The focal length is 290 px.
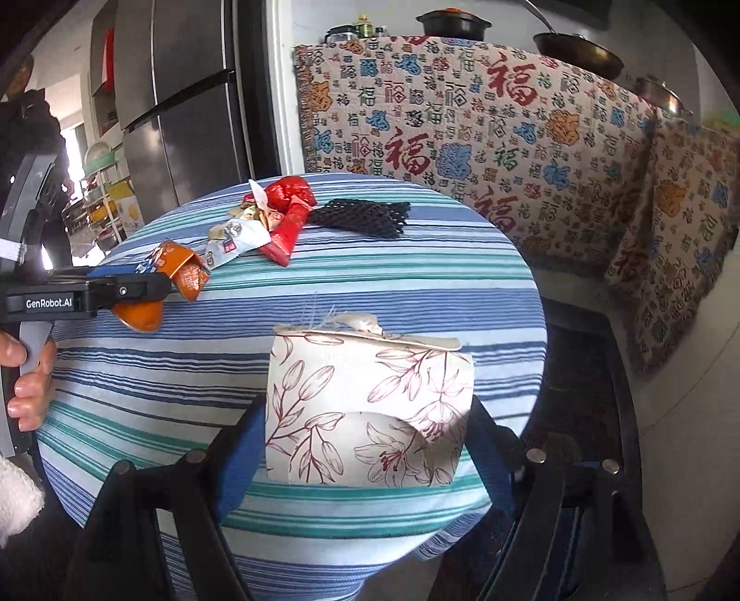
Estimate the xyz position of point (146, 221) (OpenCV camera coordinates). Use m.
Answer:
(-1.105, -0.486, 1.052)

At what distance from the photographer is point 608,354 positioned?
70.8 cm

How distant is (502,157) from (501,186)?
75mm

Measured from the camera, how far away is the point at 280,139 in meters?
0.63

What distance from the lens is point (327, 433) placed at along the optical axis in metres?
0.10

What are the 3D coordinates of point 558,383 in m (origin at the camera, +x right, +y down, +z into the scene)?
(0.545, 0.187, 0.653)

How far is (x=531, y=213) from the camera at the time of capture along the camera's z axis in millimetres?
607

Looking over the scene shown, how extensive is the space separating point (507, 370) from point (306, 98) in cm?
77.9

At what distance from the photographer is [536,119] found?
0.44 metres

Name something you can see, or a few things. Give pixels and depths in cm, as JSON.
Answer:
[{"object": "floral paper tissue pack", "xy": [370, 407], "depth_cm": 10.2}, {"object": "grey fridge", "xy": [184, 115], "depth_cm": 59.1}]

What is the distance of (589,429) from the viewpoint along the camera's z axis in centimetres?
54.0

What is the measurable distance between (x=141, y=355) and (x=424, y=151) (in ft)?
2.29

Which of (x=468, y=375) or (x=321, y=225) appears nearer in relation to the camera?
(x=468, y=375)

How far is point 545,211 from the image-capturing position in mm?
585

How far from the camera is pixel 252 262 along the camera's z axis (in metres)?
0.28

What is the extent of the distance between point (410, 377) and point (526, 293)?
0.661 feet

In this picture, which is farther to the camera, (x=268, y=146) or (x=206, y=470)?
(x=268, y=146)

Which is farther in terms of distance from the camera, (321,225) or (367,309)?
(321,225)
